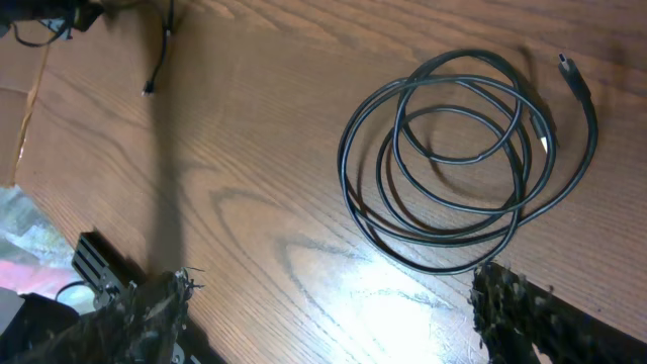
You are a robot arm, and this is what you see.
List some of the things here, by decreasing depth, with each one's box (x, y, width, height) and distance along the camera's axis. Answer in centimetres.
black USB cable: [142, 0, 32, 96]; 48.0 cm
black USB cable: [338, 50, 259, 225]; 25.2 cm

